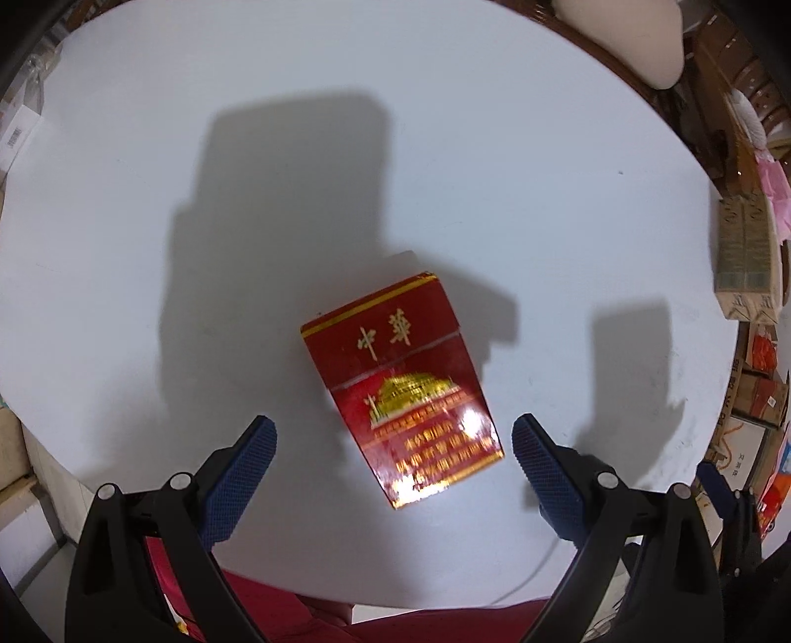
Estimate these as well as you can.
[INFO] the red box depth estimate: 111 millimeters.
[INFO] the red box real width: 54 millimeters.
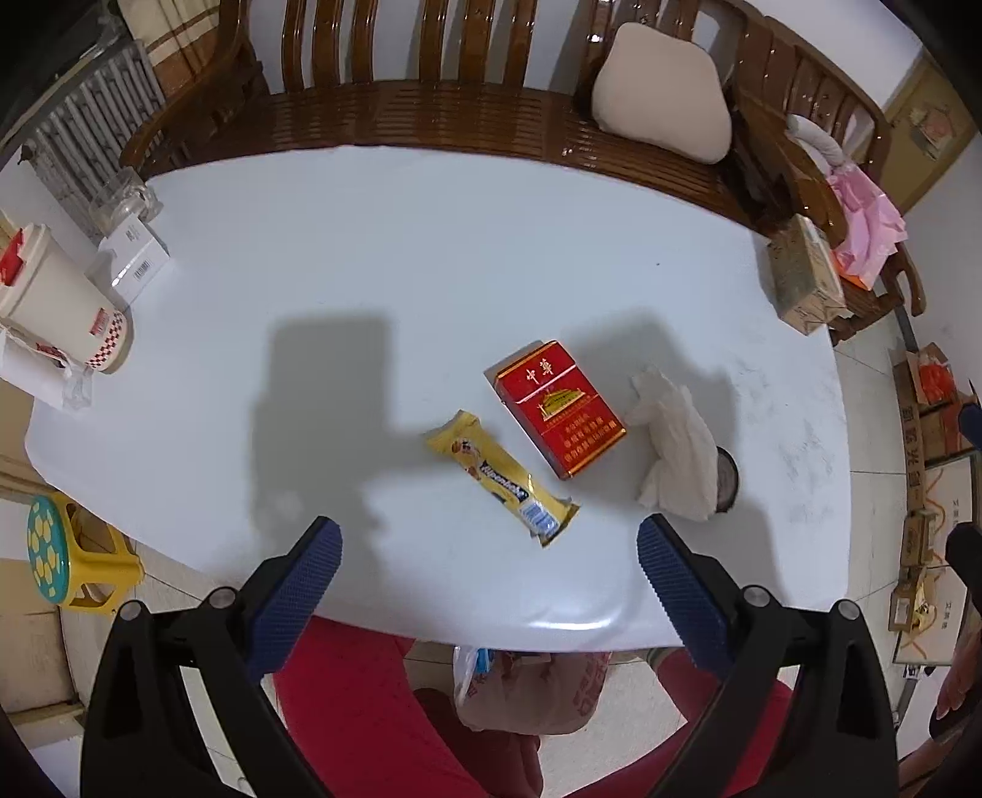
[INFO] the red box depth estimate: 258 millimeters.
